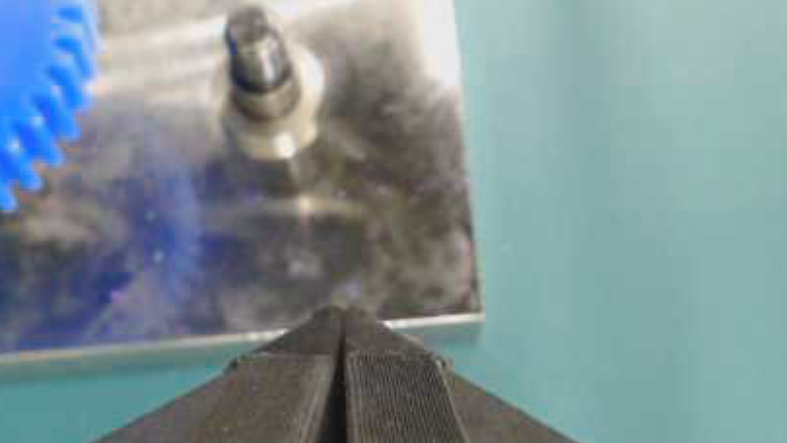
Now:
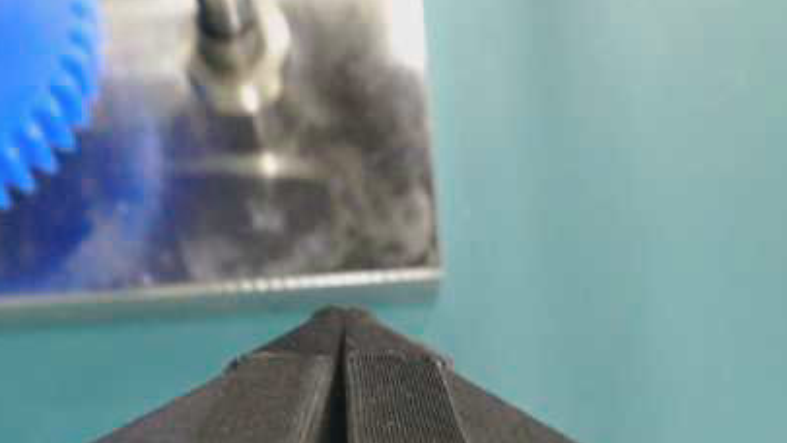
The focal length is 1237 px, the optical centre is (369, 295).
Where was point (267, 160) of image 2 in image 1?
[303, 204]
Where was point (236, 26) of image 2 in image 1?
[270, 78]
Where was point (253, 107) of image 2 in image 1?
[289, 154]
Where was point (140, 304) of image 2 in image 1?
[178, 354]
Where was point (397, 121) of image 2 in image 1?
[434, 162]
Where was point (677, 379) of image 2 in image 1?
[724, 419]
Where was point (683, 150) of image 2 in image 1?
[725, 182]
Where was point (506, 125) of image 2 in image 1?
[544, 160]
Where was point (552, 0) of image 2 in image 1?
[589, 32]
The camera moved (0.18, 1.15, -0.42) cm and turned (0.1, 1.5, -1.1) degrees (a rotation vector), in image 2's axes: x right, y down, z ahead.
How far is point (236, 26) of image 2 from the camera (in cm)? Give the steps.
In image 1: (270, 78)
Lens distortion: small
Without the rotation = (270, 78) rotated by (-0.1, -1.5, 1.1) degrees = (242, 78)
Parallax in y = 78 - 26 = 52 px
Pixels from centre = 78 - 295 = -217 px
Depth = (focal length × move down - pixels from centre × move ahead) / parallax = (1237 × 1.15 - (-217) × (-0.42)) / 52 = (1422.55 - 91.14) / 52 = 1331.41 / 52 = 25.6 cm
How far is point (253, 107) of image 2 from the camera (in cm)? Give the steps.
In image 1: (289, 154)
Lens distortion: small
Without the rotation = (289, 154) rotated by (-0.1, -1.5, 1.1) degrees = (259, 154)
Parallax in y = 154 - 107 = 47 px
Pixels from centre = 154 - 295 = -141 px
Depth = (focal length × move down - pixels from centre × move ahead) / parallax = (1237 × 1.15 - (-141) × (-0.42)) / 47 = (1422.55 - 59.22) / 47 = 1363.33 / 47 = 29.0 cm
